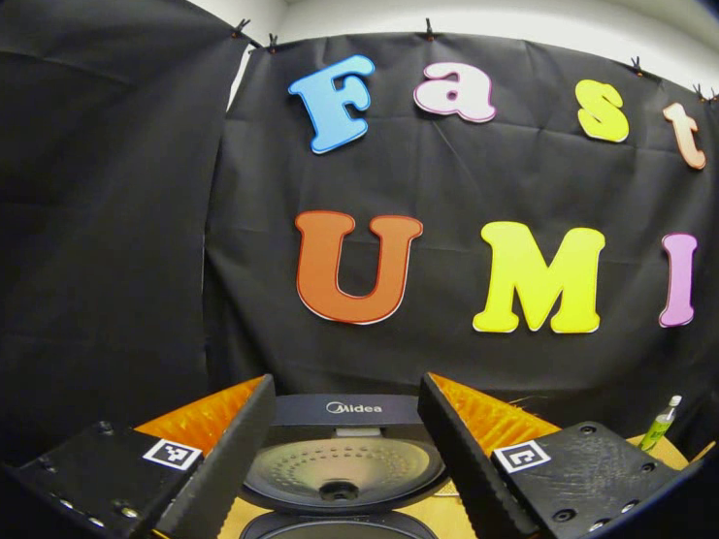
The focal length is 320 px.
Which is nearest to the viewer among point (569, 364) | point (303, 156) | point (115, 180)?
point (115, 180)

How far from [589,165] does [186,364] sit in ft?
4.063

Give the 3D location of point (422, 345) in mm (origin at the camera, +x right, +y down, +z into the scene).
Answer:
(146, 204, 695)

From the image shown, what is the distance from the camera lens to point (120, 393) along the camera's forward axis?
0.568 meters

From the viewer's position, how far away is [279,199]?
76.7cm

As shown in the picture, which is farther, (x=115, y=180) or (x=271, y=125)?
(x=271, y=125)

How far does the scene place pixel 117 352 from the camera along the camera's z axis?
57.3 centimetres

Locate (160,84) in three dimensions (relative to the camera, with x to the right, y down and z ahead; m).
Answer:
(-0.530, -0.535, 0.543)

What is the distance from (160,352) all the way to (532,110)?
123.2 cm

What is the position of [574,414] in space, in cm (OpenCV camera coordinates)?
(57.2, 46.1, 59.4)

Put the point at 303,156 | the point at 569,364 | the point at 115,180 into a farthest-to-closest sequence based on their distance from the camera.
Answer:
the point at 303,156 → the point at 569,364 → the point at 115,180

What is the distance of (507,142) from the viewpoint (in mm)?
652

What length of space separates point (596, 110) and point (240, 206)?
1064 millimetres

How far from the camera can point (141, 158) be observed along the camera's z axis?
0.571 metres

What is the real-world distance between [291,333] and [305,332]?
3.7 centimetres

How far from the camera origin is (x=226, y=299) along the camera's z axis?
2.570 ft

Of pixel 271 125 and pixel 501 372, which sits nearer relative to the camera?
pixel 501 372

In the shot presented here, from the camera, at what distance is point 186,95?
62.0 centimetres

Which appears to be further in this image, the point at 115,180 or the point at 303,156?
the point at 303,156

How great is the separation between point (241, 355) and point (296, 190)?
1.773ft

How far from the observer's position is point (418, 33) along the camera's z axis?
68.0 centimetres

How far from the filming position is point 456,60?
665 mm

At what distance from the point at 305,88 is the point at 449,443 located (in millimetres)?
955
